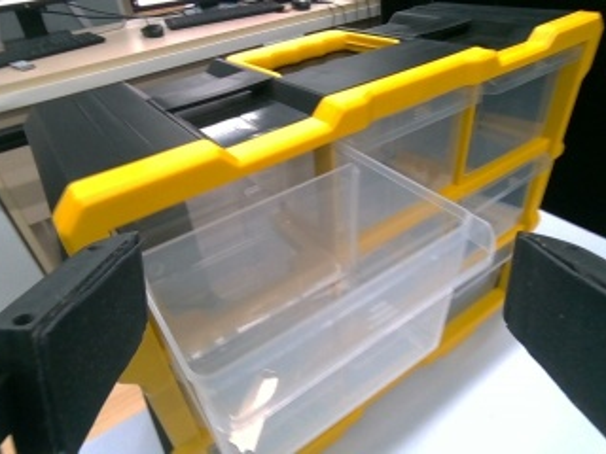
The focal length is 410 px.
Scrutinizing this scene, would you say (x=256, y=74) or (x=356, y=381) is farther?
(x=256, y=74)

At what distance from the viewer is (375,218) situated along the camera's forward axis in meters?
0.209

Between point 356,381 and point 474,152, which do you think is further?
point 474,152

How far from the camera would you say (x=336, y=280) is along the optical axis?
0.255m

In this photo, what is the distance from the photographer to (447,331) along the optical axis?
439mm

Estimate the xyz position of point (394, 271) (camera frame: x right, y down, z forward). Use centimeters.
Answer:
(2.9, 1.4, 13.4)

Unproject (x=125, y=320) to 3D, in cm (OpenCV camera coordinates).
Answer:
(-3.7, 1.9, 8.3)

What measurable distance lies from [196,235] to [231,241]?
19mm

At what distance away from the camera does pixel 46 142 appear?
0.196 meters

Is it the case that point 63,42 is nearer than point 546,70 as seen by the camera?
No

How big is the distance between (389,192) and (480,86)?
0.409 ft

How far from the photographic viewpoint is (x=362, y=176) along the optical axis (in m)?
0.205

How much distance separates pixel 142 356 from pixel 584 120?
115.6 centimetres

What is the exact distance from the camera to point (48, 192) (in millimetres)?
172

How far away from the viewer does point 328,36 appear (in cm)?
33.3

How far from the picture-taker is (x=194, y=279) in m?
0.181

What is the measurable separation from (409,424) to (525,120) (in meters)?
0.289

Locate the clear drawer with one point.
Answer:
[307,284]
